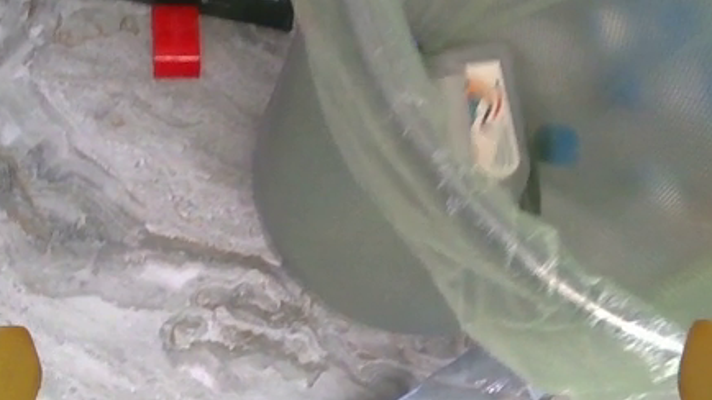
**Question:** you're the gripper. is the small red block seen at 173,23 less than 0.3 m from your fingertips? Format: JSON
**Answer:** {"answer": false}

